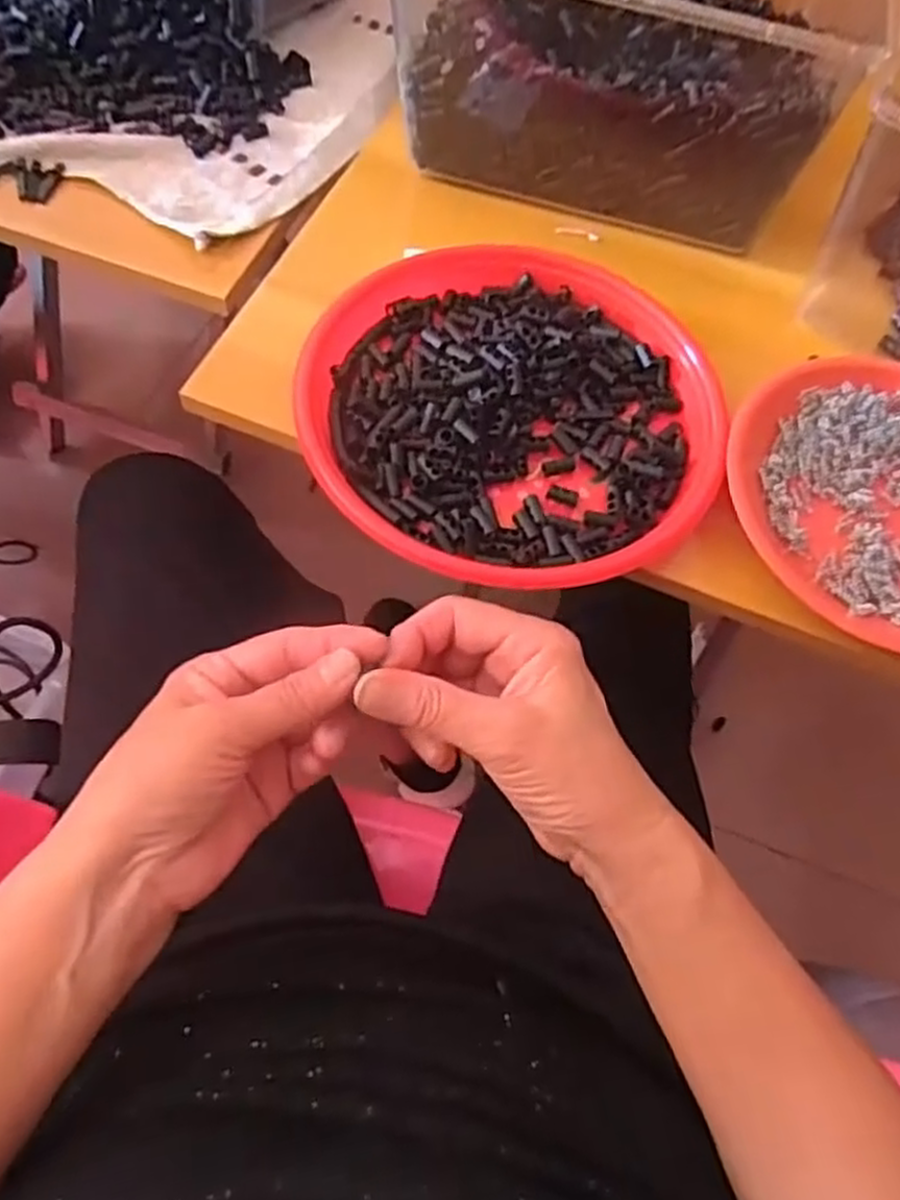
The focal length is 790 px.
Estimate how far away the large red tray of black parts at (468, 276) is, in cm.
45.8
